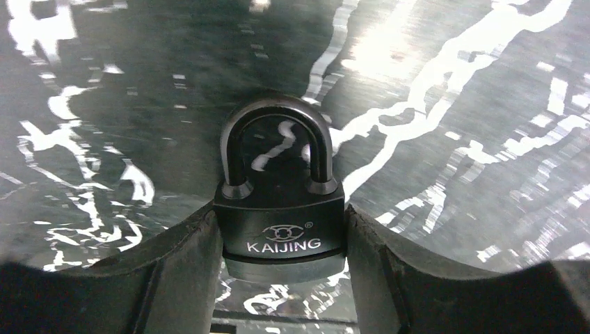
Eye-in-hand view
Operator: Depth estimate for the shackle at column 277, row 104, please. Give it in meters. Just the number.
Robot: 0.102
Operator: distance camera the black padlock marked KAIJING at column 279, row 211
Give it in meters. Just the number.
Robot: 0.117
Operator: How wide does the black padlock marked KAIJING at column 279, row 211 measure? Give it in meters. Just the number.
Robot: 0.052
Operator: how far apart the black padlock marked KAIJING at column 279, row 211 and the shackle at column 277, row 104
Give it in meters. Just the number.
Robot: 0.041
